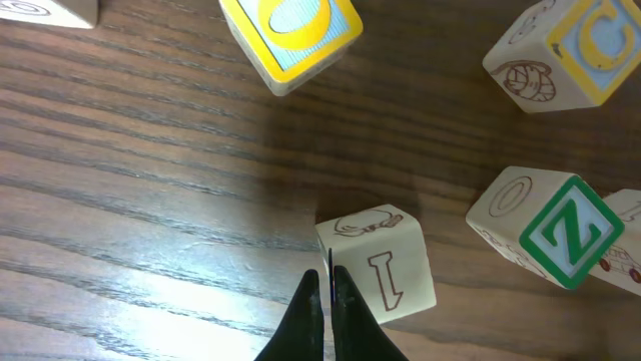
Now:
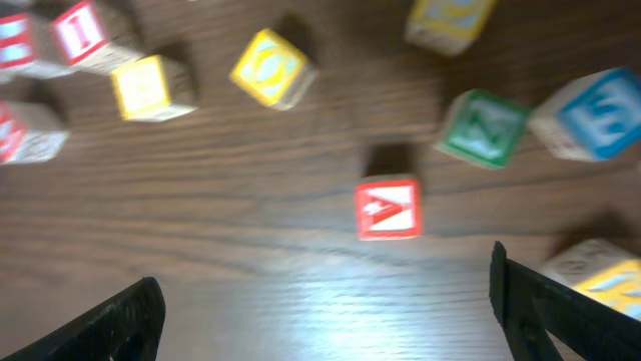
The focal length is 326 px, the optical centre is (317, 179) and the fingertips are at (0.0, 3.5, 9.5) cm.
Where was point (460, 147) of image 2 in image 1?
[535, 249]
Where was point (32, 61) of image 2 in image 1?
out of view
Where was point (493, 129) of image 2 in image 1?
[580, 236]
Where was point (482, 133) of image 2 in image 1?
[565, 237]
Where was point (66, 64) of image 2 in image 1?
out of view
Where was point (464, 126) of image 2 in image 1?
[549, 219]
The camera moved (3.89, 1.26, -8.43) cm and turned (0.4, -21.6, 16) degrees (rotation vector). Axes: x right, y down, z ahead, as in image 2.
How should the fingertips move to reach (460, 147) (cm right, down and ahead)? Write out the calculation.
Same point in image 1: (535, 249)
Lens distortion: small
Corrected for the turn = (535, 249) rotated by (-0.4, 21.6, -16) degrees = (809, 170)
Disparity in x = 809 - 460 = 349 px
Pixels from centre = 809 - 317 = 492 px
Depth = (focal length * move right - pixels from centre * move ahead) / disparity = (326 * 3.89 - 492 * (-8.43)) / 349 = (1268.14 - (-4147.56)) / 349 = 5415.7 / 349 = 15.5 cm
Right of the camera = (x - centre x) * depth / focal length = (460 - 317) * 15.5 / 326 = 6.8 cm
Down from the camera = (y - centre y) * depth / focal length = (147 - 179) * 15.5 / 326 = -1.5 cm
From the fingertips = (right, down, depth) - fingertips = (6.8, -1.5, 15.5) - (0.0, 3.5, 9.5) = (6.8, -5.0, 6.0) cm
Between the fingers? no
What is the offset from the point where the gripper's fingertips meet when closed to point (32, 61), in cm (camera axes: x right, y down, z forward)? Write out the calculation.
Same point in image 1: out of view, so can't triangulate
Depth by eye: about 20.3 cm
Right of the camera: about -18.0 cm
Down from the camera: about -7.4 cm
From the fingertips = (right, down, depth) - fingertips = (-18.0, -7.4, 20.3) - (0.0, 3.5, 9.5) = (-18.0, -10.9, 10.8) cm
Between the fingers? no
